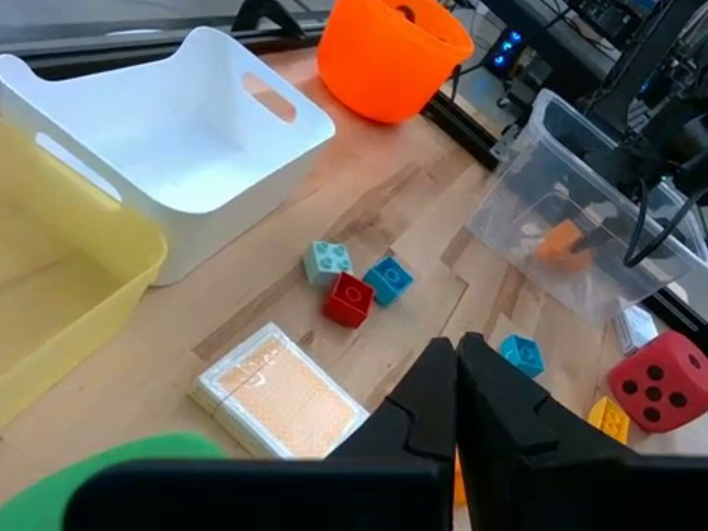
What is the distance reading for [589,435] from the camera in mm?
60

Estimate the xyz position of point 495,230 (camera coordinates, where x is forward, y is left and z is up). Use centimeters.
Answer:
(55.8, -16.6, 4.1)

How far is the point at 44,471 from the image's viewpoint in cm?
24.0

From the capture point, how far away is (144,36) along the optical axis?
1.535 ft

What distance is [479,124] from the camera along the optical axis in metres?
0.761

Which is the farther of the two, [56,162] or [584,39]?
[584,39]

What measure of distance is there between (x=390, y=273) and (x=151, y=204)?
0.209 meters

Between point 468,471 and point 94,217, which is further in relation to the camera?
point 94,217

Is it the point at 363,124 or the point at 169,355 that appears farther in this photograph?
the point at 363,124

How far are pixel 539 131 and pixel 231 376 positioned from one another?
1.202ft

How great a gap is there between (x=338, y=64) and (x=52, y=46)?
29.4 cm

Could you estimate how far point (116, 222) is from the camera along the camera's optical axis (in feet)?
0.926

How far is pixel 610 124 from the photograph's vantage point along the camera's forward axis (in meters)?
0.614

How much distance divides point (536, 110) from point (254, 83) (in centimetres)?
29.8

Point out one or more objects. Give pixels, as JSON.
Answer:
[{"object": "clear tray", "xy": [589, 220]}]

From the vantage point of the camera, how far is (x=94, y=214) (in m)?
0.285

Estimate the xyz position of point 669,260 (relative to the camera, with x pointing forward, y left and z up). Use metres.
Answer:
(0.469, -0.324, 0.006)

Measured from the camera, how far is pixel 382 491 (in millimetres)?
35
